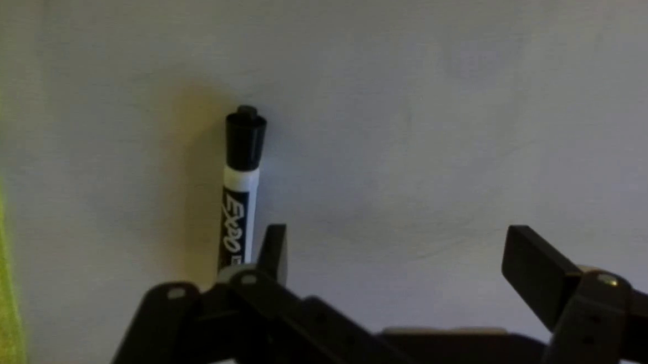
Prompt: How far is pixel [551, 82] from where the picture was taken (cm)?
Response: About 19.9 centimetres.

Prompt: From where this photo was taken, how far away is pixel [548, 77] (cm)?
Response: About 19.8 centimetres.

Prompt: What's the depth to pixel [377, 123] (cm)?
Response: About 20.2 centimetres.

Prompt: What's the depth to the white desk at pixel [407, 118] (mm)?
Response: About 202 millimetres.

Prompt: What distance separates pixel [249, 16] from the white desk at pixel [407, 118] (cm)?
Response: About 8.8 centimetres.

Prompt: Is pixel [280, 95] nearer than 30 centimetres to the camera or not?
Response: Yes.

